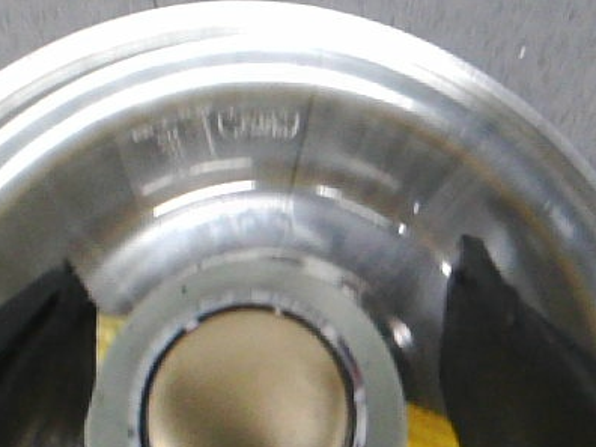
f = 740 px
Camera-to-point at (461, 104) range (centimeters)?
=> 22.2 centimeters
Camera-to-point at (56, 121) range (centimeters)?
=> 21.5 centimeters
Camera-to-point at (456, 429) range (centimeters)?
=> 11.4 centimeters
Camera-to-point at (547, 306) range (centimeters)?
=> 23.0 centimeters
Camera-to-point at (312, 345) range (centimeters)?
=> 14.4 centimeters
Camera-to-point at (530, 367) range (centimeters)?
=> 9.3 centimeters
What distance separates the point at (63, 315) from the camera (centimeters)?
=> 9.9 centimeters
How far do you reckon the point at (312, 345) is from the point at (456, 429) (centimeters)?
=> 3.7 centimeters
